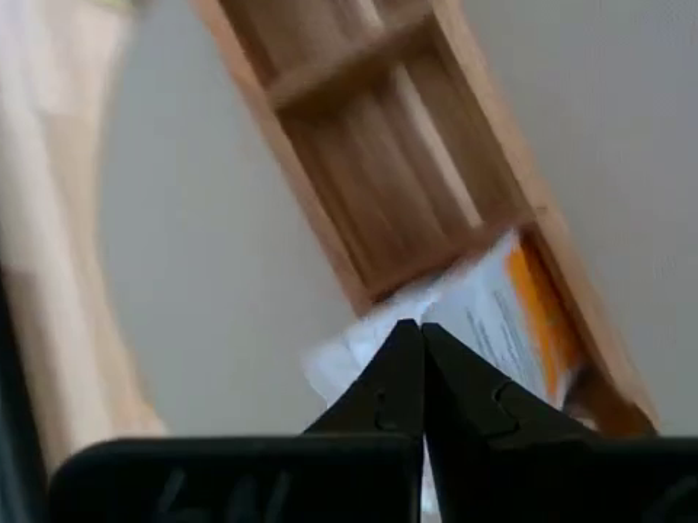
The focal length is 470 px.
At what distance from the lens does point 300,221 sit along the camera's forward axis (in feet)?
0.72

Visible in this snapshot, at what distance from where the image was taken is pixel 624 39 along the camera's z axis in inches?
7.18

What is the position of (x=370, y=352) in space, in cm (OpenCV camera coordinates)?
(0.7, 2.9, 14.8)

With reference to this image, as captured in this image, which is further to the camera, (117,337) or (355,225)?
(117,337)

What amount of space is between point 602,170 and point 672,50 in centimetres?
5.3

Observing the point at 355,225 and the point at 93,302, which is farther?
the point at 93,302

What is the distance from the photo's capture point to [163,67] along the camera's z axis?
0.22 meters

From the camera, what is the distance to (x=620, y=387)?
6.04 inches

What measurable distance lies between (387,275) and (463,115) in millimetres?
73

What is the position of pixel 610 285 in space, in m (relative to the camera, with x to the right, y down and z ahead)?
(0.112, 0.010, 0.195)

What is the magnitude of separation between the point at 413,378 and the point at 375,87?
0.15 metres

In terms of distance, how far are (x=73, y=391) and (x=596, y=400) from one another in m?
0.25

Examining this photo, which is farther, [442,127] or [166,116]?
[166,116]

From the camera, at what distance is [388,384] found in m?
0.07

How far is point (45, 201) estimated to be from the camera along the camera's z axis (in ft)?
0.81

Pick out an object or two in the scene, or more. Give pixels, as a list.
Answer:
- white-and-orange tea packet [498,313]

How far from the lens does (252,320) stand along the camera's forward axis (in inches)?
9.07

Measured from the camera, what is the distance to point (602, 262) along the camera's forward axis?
194mm
